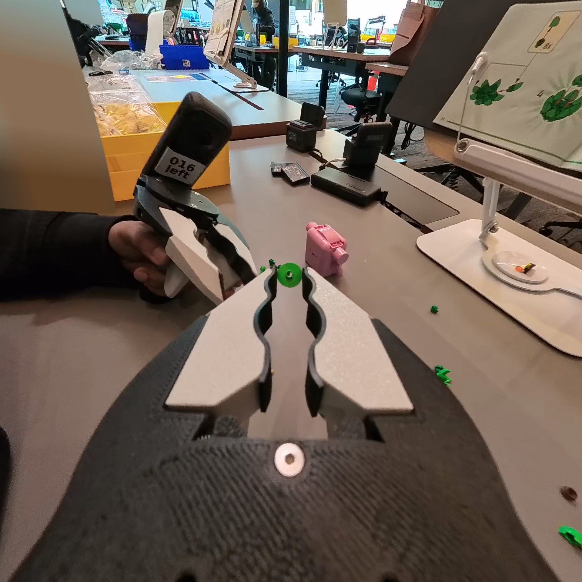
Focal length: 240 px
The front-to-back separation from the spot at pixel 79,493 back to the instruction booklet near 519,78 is 18.0 cm.
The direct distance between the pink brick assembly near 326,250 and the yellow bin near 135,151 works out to 34.9 cm.
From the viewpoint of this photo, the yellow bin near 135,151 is 38.6 cm away.
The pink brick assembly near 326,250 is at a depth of 28.7 cm.
